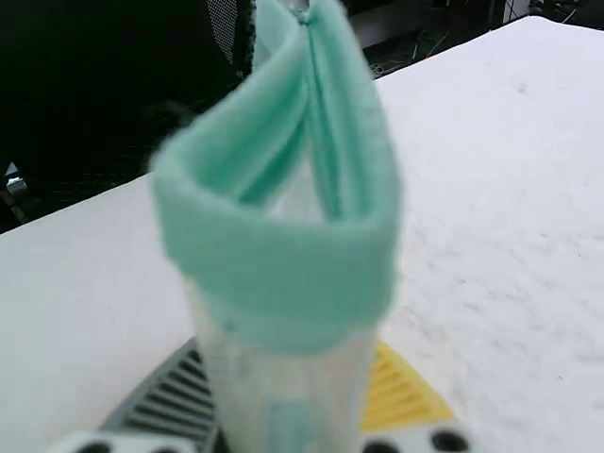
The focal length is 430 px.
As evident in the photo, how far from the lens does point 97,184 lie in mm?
663

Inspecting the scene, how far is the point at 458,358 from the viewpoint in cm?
24.6

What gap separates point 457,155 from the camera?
40.0 cm

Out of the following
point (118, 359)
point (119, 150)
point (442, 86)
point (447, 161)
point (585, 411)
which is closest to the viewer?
point (585, 411)

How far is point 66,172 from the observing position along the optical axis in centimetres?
64.7

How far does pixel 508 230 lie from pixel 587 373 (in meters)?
0.12

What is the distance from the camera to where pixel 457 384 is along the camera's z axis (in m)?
0.23

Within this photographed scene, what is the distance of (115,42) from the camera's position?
0.57 m

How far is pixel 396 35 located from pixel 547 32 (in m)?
1.46

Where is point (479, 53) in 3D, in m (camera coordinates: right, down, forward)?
(0.236, -0.230, 0.570)

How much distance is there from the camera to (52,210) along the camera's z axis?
0.66m

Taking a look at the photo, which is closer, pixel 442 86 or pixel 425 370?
pixel 425 370

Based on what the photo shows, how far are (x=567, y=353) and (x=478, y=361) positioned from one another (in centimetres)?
4.9

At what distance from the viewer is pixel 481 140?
1.350 feet

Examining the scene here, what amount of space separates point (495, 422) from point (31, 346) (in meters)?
0.30

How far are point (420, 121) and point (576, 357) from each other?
28.9 centimetres

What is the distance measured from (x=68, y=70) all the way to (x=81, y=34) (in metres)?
0.05

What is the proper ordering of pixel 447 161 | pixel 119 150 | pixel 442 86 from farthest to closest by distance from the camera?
pixel 119 150 → pixel 442 86 → pixel 447 161

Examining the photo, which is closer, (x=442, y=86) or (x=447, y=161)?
(x=447, y=161)

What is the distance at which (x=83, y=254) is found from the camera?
14.53 inches

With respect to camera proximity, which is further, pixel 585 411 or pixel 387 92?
pixel 387 92

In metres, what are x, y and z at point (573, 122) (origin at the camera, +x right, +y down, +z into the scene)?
(0.262, -0.101, 0.413)

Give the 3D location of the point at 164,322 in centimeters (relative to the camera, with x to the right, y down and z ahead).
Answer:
(-9.6, 6.7, 29.9)
